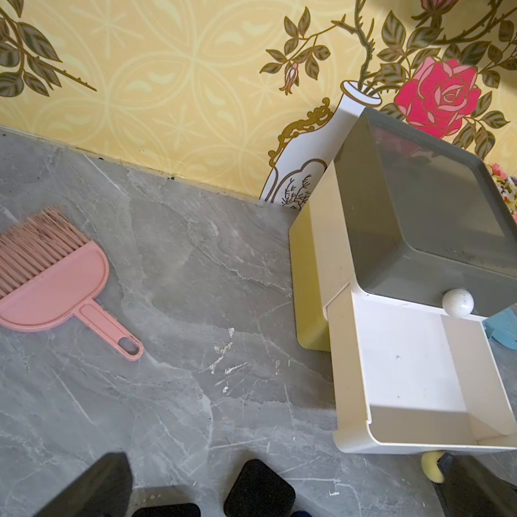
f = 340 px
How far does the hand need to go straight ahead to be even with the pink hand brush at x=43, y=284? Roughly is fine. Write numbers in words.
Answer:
Twenty-five centimetres.
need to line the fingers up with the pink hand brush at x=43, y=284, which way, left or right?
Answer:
Left.
